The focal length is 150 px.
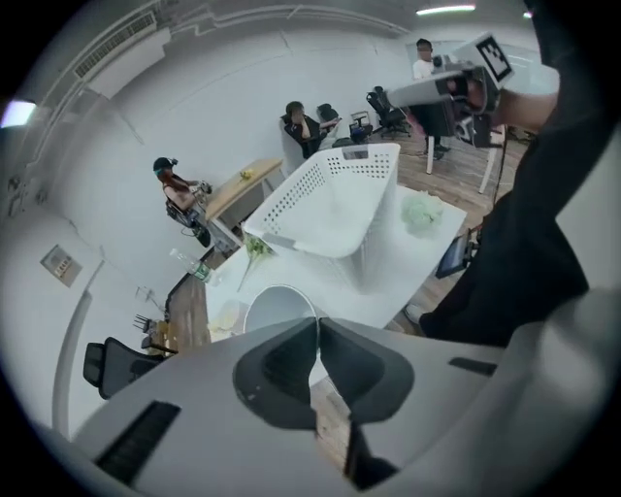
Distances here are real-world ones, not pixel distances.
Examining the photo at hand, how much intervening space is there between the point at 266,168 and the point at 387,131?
11.075 feet

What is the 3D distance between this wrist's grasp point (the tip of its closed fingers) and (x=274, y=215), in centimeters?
29.6

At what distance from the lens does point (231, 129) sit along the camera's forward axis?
1.61 metres

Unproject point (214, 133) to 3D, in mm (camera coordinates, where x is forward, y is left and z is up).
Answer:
(1514, 1378, 1599)

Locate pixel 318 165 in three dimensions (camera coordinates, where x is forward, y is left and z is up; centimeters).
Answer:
(43.1, -1.8, 26.1)

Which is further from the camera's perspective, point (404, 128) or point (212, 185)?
point (404, 128)

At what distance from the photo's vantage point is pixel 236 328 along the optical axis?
305 mm

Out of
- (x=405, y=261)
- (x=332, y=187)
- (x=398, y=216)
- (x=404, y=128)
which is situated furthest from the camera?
(x=404, y=128)

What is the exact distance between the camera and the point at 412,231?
1.231 ft

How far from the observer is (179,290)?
2102mm

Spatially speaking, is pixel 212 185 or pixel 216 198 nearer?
pixel 216 198

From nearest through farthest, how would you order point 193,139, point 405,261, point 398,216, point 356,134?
point 405,261, point 398,216, point 193,139, point 356,134

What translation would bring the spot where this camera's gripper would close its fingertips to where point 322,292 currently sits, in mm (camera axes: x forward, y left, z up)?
(260, -16, -65)

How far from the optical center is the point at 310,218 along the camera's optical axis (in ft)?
1.52

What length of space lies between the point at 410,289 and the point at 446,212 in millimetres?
296

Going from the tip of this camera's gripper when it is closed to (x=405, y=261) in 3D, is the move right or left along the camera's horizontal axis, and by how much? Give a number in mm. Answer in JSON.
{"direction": "right", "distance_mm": 225}

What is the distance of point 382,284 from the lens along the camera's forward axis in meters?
0.33

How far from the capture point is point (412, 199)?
375 millimetres

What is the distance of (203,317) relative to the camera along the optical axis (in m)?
1.52

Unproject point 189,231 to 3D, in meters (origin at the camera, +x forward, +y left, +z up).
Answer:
(1.939, 1.983, 0.253)

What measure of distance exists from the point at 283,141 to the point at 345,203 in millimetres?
2350

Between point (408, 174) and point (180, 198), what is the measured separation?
2.87 meters

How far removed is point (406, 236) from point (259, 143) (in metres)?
2.50

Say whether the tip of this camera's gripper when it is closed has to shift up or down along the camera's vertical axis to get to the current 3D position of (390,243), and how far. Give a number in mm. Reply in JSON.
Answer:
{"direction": "up", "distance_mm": 65}

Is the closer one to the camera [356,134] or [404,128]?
[356,134]

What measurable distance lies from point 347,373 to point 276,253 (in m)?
0.49

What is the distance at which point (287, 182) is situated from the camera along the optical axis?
0.36 metres
